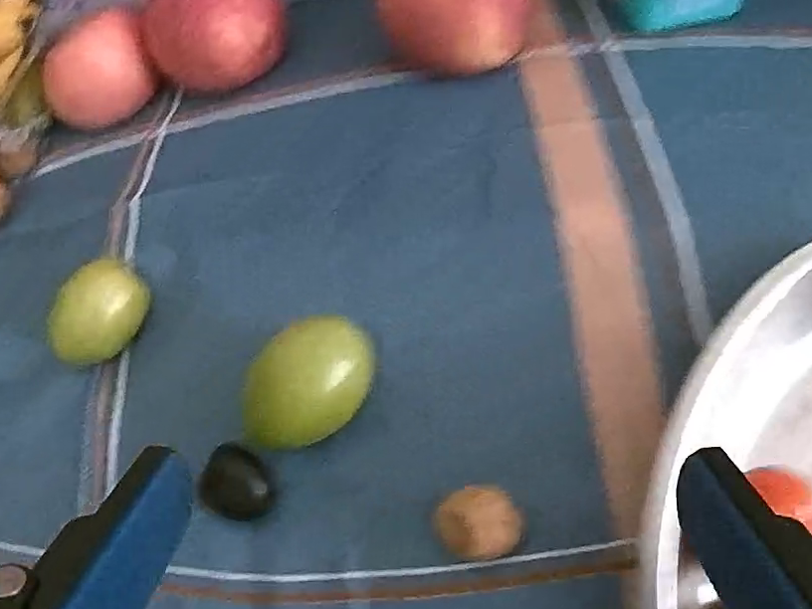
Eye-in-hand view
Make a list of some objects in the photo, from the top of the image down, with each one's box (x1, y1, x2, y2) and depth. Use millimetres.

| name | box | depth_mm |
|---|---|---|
| red apple | [42, 8, 159, 130] | 289 |
| green fruit | [3, 63, 49, 129] | 300 |
| green fruit | [48, 258, 151, 366] | 228 |
| green fruit | [243, 316, 375, 449] | 195 |
| black oval fruit | [198, 443, 277, 521] | 196 |

